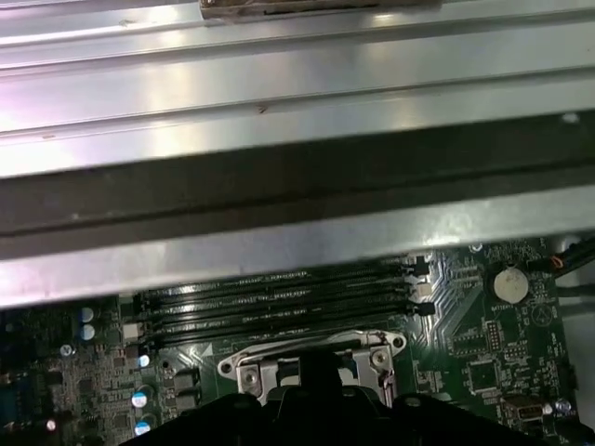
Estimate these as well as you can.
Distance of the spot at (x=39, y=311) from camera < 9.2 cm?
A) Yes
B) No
B
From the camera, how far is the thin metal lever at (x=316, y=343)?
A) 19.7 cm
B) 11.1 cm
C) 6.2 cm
A
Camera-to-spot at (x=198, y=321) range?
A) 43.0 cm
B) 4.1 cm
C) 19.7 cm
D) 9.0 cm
C
